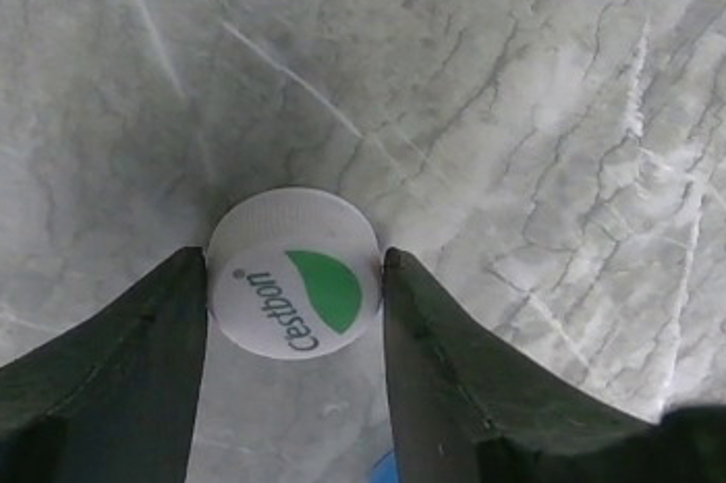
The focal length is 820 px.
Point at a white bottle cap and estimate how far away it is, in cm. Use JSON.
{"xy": [293, 253], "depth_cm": 13.8}
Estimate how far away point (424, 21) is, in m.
0.131
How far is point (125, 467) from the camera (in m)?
0.089
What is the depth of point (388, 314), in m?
0.135
